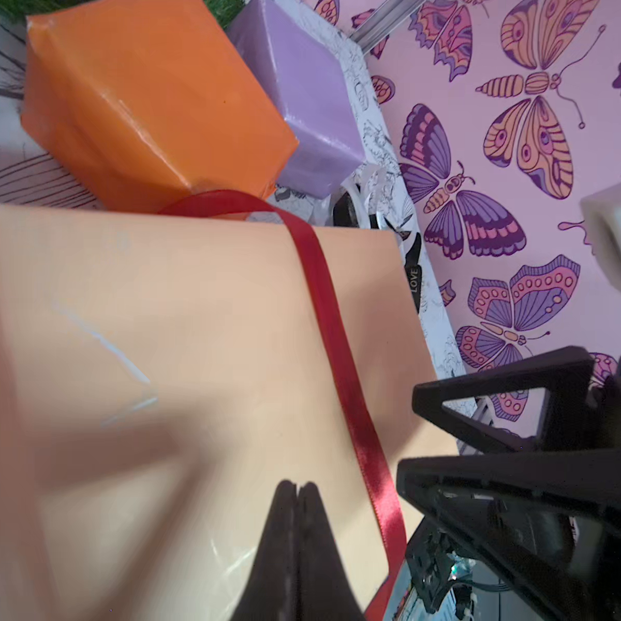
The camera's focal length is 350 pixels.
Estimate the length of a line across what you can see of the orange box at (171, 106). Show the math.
Real span: about 16.5 cm
Edges: (24, 106), (274, 106)
Span in the image = 274 - 24 = 250 px
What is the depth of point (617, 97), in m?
0.52
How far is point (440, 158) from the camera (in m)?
0.68
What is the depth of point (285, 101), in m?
0.30
